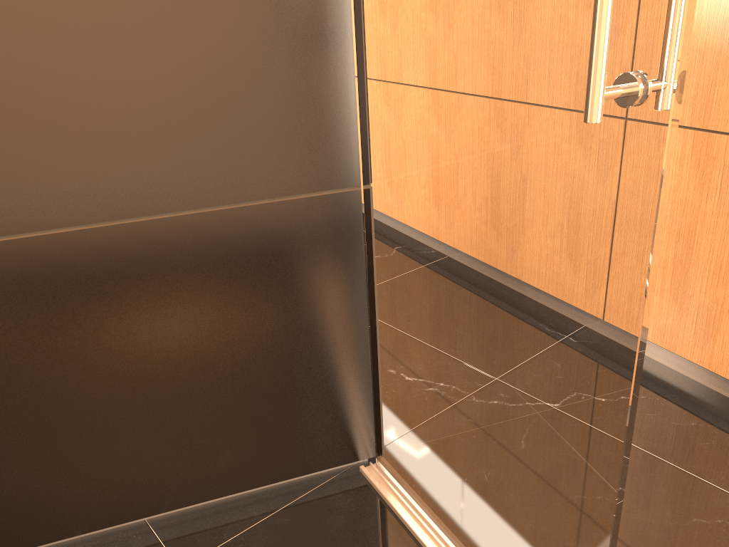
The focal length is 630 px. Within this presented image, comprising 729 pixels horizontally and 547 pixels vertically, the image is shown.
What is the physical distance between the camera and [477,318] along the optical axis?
1320 millimetres

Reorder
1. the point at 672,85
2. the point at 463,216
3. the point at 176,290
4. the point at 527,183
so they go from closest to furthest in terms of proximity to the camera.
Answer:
the point at 672,85 → the point at 527,183 → the point at 463,216 → the point at 176,290

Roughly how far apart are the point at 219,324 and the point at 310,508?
65 cm

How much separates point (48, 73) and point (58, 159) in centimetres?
18

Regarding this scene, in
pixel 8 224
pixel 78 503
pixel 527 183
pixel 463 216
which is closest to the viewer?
pixel 527 183

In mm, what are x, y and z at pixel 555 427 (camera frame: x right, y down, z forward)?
(357, 288, 1180)

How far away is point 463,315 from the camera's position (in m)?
1.36

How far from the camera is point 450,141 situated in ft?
4.11

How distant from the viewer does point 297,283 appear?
1.69m

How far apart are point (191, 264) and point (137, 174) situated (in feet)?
0.84

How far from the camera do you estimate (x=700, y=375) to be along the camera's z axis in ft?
7.73

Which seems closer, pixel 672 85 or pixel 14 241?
pixel 672 85

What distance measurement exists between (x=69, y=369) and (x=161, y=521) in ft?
1.93

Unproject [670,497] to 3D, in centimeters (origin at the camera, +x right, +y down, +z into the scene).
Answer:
(90, 66, 185)

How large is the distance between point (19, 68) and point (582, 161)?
3.71 ft

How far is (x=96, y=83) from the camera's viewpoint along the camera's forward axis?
136cm

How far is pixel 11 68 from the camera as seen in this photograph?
130 cm

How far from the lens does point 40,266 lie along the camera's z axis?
4.80 ft

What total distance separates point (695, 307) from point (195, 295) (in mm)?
1730

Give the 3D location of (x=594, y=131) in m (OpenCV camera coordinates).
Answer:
(0.34, -0.21, 0.94)

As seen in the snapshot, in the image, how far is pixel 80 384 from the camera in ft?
5.25

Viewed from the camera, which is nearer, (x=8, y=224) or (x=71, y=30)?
(x=71, y=30)

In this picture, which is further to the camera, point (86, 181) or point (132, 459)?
point (132, 459)
